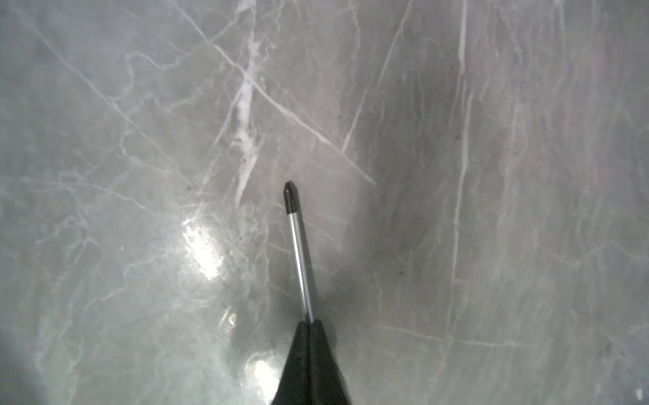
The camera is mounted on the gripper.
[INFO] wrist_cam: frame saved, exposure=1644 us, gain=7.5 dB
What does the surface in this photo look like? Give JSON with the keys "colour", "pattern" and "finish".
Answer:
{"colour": "grey", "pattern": "white marble-like veins", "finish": "glossy"}
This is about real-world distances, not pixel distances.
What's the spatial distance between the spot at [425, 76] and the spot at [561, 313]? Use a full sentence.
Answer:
Between the spot at [425, 76] and the spot at [561, 313], the distance is 126 millimeters.
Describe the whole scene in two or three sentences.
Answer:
A thin silvery rod with a dark tip points up the middle of the view, its lower end meeting dark gripper jaws at the bottom edge. Behind it is a grey, marble-like surface crossed by white veins. Bright reflections of light show on the left and near the bottom.
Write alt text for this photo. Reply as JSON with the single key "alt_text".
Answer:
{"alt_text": "A slim metal rod with a dark tip at the jaws of a gripper, against a grey veined surface"}
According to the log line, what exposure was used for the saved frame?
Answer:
The exposure was 1644 us.
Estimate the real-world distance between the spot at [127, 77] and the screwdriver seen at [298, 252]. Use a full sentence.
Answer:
As the crow flies, the spot at [127, 77] to the screwdriver seen at [298, 252] is 99 millimeters.
